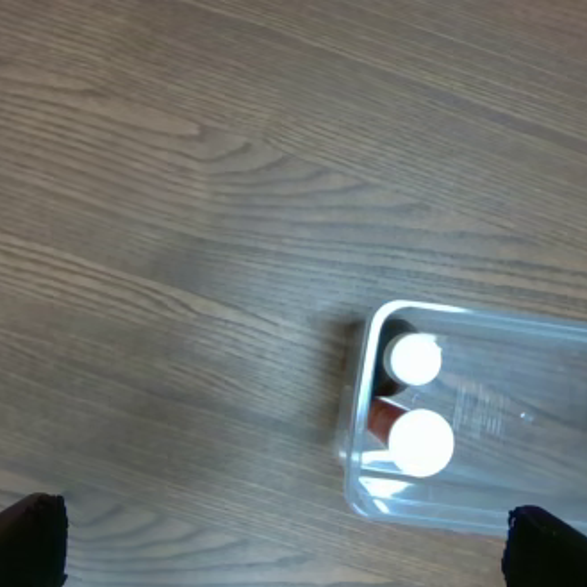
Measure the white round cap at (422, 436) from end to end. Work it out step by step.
True size ≈ 3.4 cm
Edges: (413, 475), (429, 411)
Size in pixels = √((429 − 413)² + (475 − 411)²) = 66 px
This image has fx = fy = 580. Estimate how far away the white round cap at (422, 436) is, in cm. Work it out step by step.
Depth = focal length × true size ÷ size in pixels = 580 × 3.4 ÷ 66 = 29.9 cm
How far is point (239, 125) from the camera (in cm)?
43.5
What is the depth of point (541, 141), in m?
0.462
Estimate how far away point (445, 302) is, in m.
0.448
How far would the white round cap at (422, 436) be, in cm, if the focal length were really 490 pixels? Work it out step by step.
Depth = focal length × true size ÷ size in pixels = 490 × 3.4 ÷ 66 = 25.2 cm
